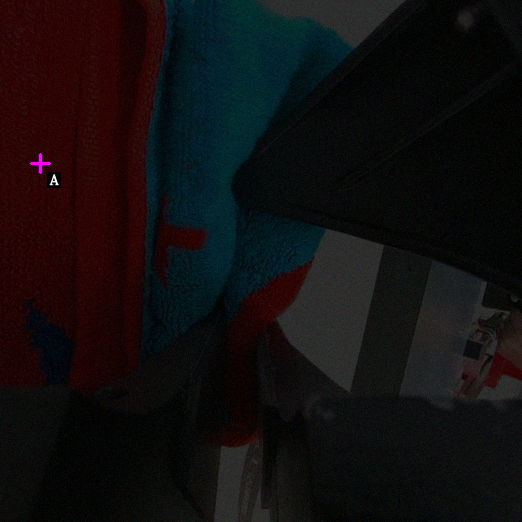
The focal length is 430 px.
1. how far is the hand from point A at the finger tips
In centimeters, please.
8.2
